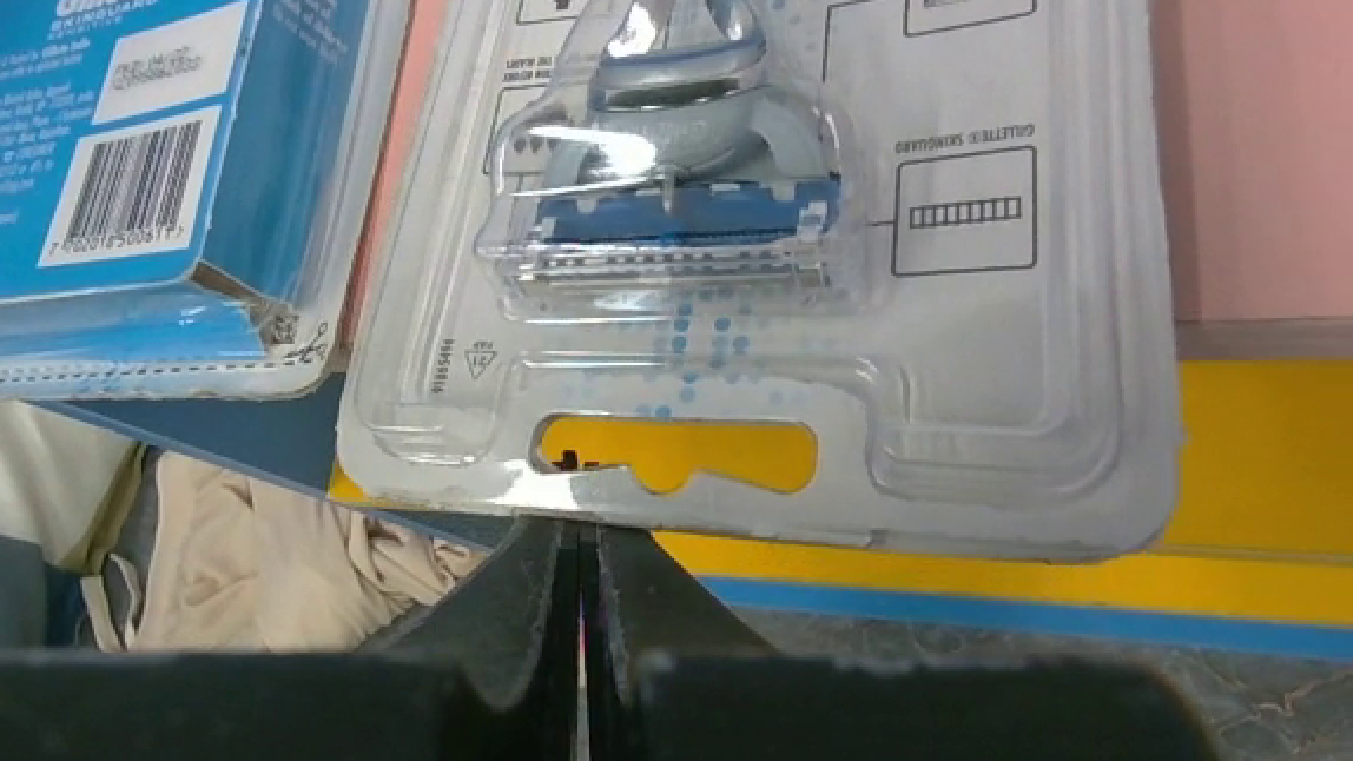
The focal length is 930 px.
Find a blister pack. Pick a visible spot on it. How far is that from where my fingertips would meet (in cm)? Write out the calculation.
Where the fingertips would meet: pixel (582, 482), depth ≈ 14.9 cm
Blister pack: pixel (783, 149), depth ≈ 10.8 cm
Forward = object depth - fingertip depth = 10.8 - 14.9 = -4.1 cm
Right of the fingertips ≈ 2.4 cm
Down from the fingertips ≈ -4.5 cm
Distance = √(forward² + right² + down²) = √((-4.1)² + 2.4² + (-4.5)²) = 6.5 cm
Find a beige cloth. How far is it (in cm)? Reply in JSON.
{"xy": [260, 564], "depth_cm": 61.1}
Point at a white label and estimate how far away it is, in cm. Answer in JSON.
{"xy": [166, 67], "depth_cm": 15.3}
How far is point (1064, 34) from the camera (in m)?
0.107
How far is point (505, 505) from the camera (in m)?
0.117
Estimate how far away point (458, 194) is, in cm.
13.8
